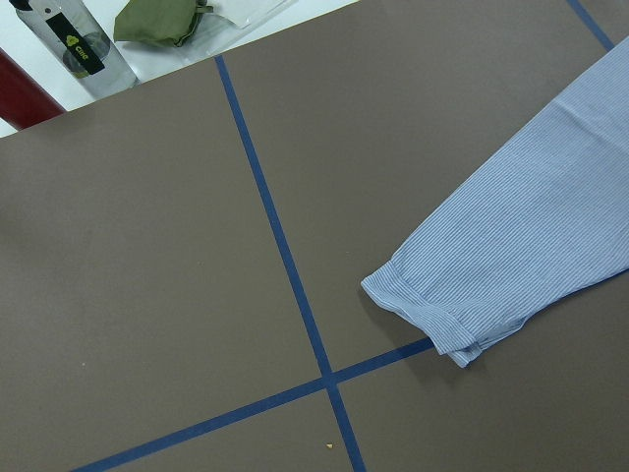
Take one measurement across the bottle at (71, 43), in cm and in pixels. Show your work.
Physical size ≈ 6.3 cm
Edges: (57, 57), (96, 21)
Apparent size = √((96 - 57)² + (57 - 21)²) = 53 px
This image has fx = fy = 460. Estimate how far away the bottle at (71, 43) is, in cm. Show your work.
Depth = focal length × physical size / apparent size = 460 × 6.3 / 53 = 54.7 cm
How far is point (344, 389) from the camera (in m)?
0.399
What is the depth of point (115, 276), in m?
0.464
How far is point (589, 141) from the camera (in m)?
0.451
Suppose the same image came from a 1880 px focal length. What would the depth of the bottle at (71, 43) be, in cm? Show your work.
Depth = focal length × physical size / apparent size = 1880 × 6.3 / 53 = 223.5 cm
